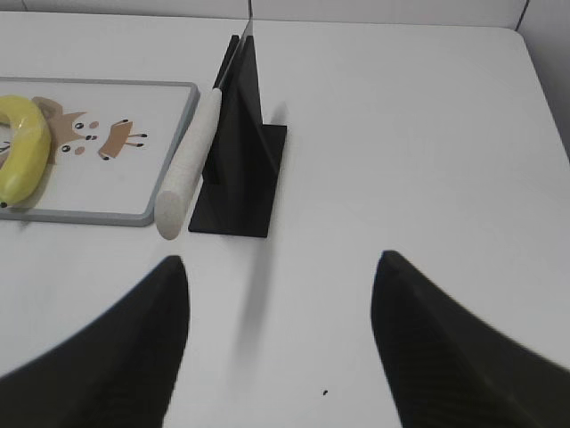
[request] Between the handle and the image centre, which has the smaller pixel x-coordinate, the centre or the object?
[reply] the object
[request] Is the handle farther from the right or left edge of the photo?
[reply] right
